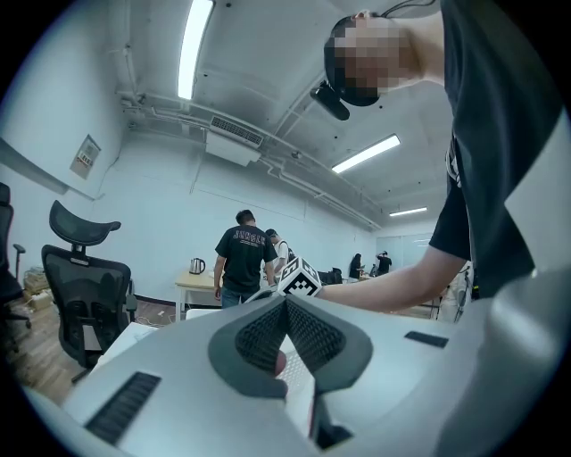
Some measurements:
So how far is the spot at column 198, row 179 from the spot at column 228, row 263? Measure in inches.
It comes to 80.9in.
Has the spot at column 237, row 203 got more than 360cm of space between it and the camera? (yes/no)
No.
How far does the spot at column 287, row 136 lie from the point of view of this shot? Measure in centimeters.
About 258.8cm from the camera.
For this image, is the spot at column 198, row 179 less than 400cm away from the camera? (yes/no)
Yes.
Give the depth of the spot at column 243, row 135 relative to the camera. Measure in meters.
Close to 1.906m.
